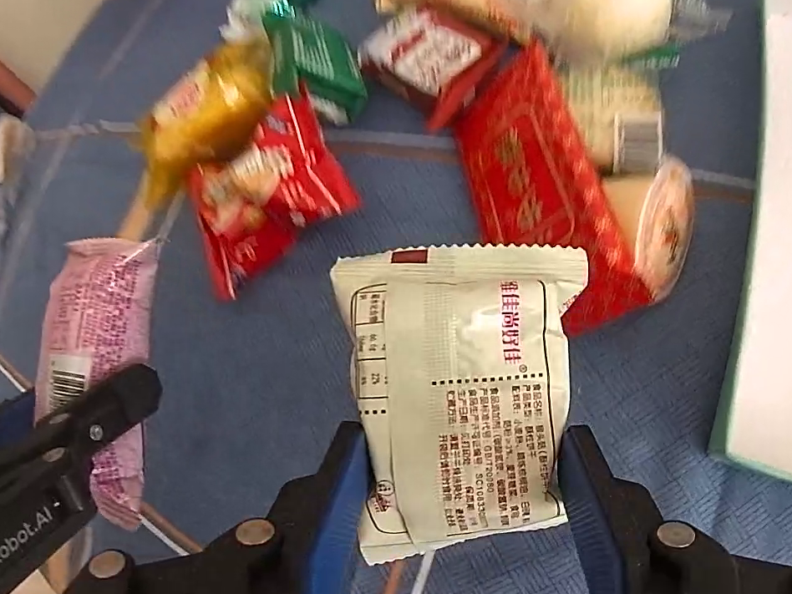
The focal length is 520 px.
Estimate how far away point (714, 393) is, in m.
0.156
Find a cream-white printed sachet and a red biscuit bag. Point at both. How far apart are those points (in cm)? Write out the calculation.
Cream-white printed sachet: pixel (463, 389), depth: about 11.4 cm
Red biscuit bag: pixel (271, 196), depth: about 19.6 cm
Offset in the image plane: about 9.8 cm
Depth offset = 19.6 - 11.4 = 8.2 cm
Straight-line distance = sqrt(offset in the image plane^2 + depth offset^2) = sqrt(9.8^2 + 8.2^2) = 12.8 cm
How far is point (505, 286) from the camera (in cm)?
12.1
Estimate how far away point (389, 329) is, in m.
0.118
